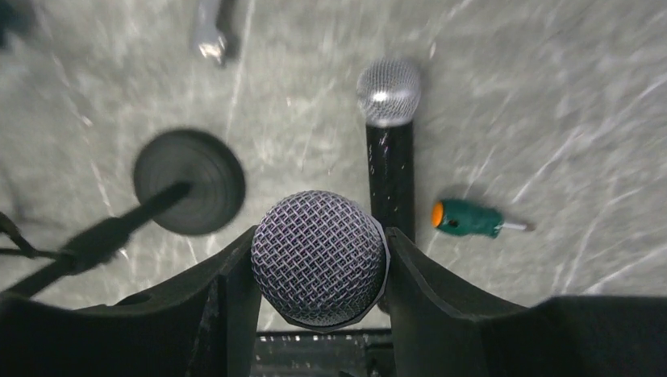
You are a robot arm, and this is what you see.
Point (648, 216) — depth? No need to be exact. 31 cm
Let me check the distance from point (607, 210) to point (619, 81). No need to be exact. 12 cm
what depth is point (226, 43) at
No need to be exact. 30 cm
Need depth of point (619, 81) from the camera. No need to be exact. 28 cm
